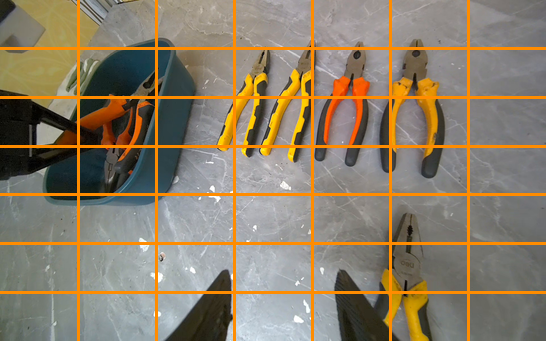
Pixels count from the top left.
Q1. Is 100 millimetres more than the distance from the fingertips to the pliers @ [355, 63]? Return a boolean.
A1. false

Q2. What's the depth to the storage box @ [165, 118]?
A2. 262 millimetres

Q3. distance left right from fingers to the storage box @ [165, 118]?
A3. 157 millimetres left

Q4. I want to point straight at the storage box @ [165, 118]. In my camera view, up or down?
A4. up

